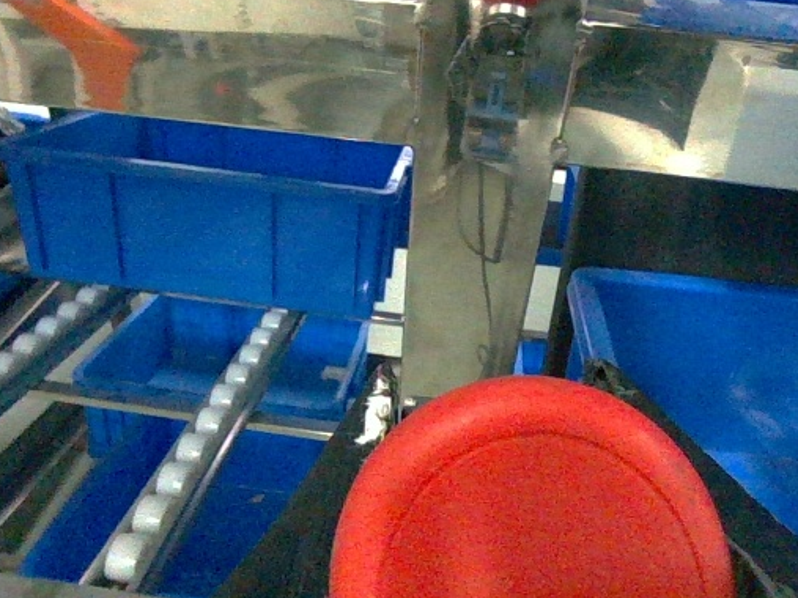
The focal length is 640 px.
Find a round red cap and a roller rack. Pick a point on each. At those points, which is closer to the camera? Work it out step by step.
Round red cap: pixel (531, 494), depth ≈ 6.3 cm
Roller rack: pixel (203, 439), depth ≈ 54.1 cm
Depths: 6.3 < 54.1
Answer: round red cap
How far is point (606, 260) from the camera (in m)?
0.504
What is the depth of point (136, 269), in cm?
73.5
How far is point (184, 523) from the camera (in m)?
0.484
